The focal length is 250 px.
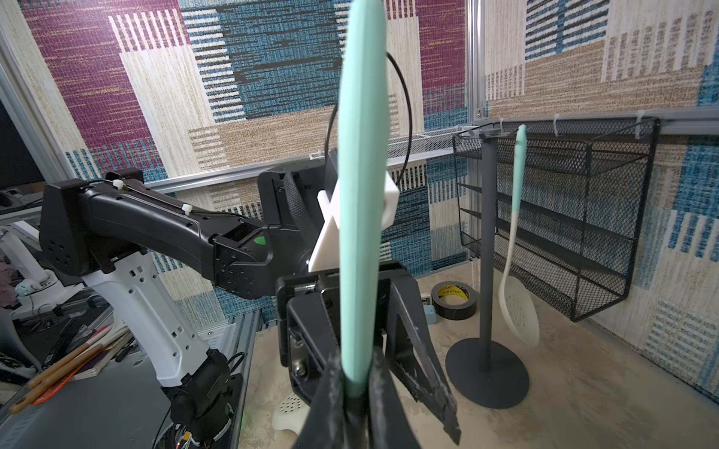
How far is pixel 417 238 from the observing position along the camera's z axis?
825 millimetres

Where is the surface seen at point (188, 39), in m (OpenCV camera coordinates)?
(-0.356, -0.364, 0.538)

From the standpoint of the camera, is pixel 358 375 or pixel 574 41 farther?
pixel 574 41

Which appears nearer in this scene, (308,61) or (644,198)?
(644,198)

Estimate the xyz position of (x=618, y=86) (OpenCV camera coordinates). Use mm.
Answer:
(436, -210, 417)

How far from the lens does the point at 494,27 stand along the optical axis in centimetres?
61.7

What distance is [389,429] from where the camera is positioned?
0.061 meters

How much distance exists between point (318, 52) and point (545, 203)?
63.9 cm

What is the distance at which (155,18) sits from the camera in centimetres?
51.6

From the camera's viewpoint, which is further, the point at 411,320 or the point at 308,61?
the point at 308,61

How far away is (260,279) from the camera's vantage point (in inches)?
10.32

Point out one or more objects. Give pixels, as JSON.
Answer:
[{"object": "cream skimmer", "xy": [519, 311]}]

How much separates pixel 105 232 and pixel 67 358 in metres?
0.625

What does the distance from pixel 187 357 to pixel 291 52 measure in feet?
2.010

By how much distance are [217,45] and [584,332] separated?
96.2cm

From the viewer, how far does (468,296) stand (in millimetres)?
636

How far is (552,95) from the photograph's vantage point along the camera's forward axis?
1.717 ft

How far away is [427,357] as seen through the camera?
147 mm
